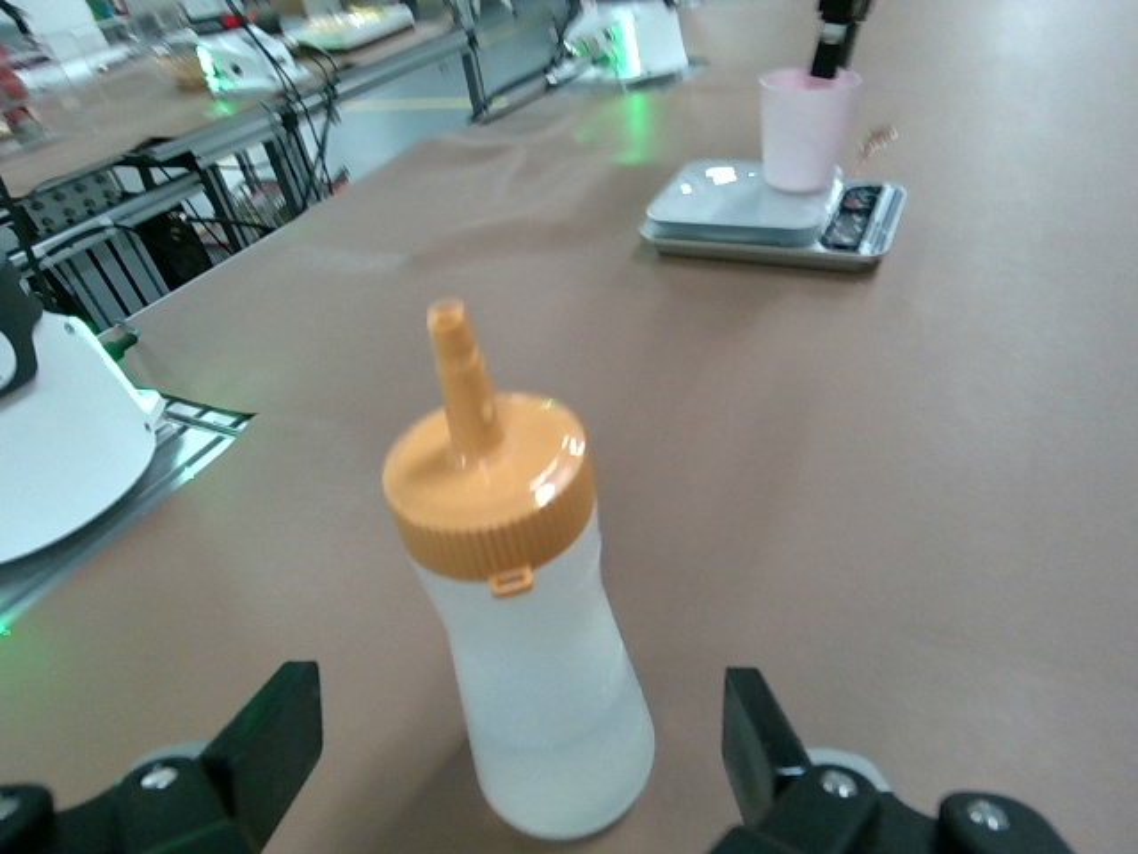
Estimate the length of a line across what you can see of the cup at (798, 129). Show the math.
Physical size: about 7.0 cm
Opposite edges: (761, 129), (850, 129)
Size in the image = 850 - 761 = 89 px
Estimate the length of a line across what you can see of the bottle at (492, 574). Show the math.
Physical size: about 4.7 cm
Opposite edges: (429, 595), (600, 539)
Size in the image = sqrt((600 - 429)^2 + (595 - 539)^2) = 180 px
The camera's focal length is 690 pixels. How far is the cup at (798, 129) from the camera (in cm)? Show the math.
Distance from the camera = focal length * physical size / size in the image = 690 * 7.0 / 89 = 54.3 cm
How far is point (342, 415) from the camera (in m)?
0.48
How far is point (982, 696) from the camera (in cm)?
26.8
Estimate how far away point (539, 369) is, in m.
0.49
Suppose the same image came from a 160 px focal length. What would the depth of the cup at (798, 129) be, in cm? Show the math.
Distance from the camera = focal length * physical size / size in the image = 160 * 7.0 / 89 = 12.6 cm
